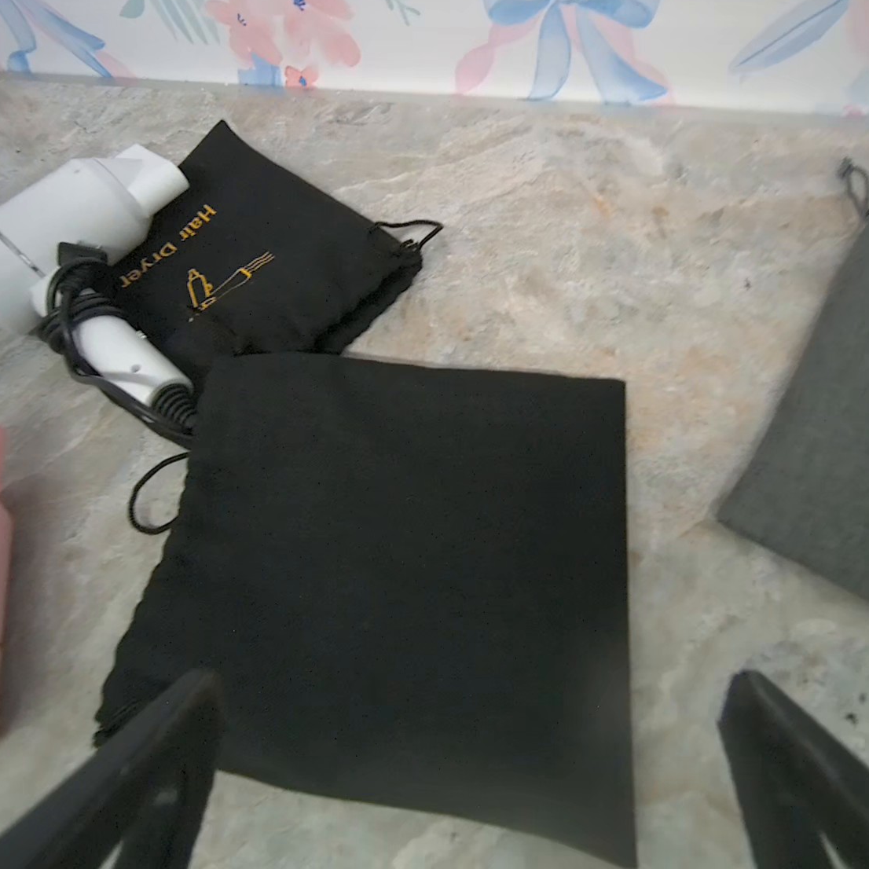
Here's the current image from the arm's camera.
Tracing a straight line with your finger from the printed black pouch at column 290, row 268 toward the white dryer, do you move right or left?
[A] right
[B] left
Answer:
[B] left
Suppose the white dryer were carried across to the other side of the gripper. Would the gripper then be to the left of it, as the camera sees it?
[A] yes
[B] no
Answer:
[A] yes
Does the printed black pouch at column 290, row 268 fall inside the left half of the frame?
[A] no
[B] yes
Answer:
[B] yes
